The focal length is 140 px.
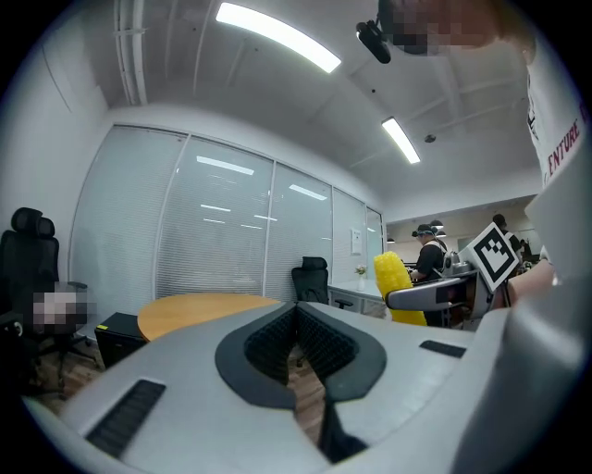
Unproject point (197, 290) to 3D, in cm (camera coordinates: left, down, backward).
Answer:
(91.3, 51.2, -108.9)

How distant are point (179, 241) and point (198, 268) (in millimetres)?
300

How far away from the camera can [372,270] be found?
2.716 metres

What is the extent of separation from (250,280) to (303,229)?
0.916 meters

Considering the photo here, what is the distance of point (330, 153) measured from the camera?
95.42 inches

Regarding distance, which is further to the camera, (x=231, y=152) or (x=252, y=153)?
(x=252, y=153)

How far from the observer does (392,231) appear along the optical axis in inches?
209.11

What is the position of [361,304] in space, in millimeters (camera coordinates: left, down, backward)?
(-1167, 1238, -2217)

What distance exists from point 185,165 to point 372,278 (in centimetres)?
357.9

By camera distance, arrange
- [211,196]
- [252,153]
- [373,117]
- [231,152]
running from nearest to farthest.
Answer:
[211,196] < [231,152] < [252,153] < [373,117]

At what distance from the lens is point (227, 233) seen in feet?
4.290

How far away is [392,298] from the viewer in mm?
158

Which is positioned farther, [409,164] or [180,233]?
[409,164]

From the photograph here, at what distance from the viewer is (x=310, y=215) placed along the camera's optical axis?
191.7 cm

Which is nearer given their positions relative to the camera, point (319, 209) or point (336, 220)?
point (319, 209)

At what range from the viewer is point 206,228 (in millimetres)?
1205

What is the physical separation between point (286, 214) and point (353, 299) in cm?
181.1

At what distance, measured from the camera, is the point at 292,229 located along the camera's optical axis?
68.11 inches

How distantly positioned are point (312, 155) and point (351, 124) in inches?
44.30

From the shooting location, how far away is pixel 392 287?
0.178 metres

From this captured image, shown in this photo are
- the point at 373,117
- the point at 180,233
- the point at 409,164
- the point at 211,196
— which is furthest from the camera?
the point at 409,164

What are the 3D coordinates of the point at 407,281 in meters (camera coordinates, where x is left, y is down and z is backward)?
(-0.167, 0.070, -0.171)

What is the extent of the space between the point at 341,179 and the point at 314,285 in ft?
6.580
